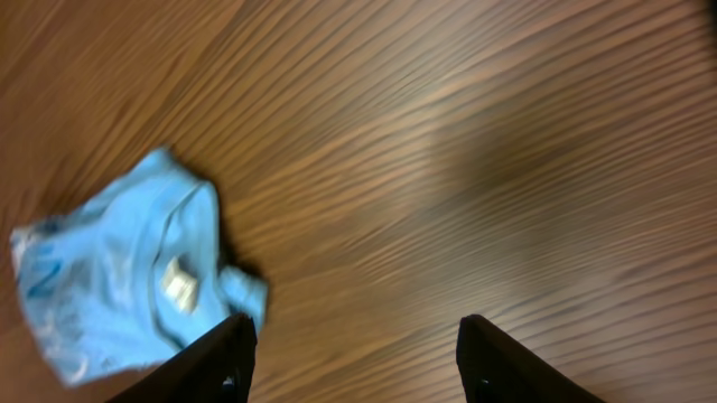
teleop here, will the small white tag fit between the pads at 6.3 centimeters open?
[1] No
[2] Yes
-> [2]
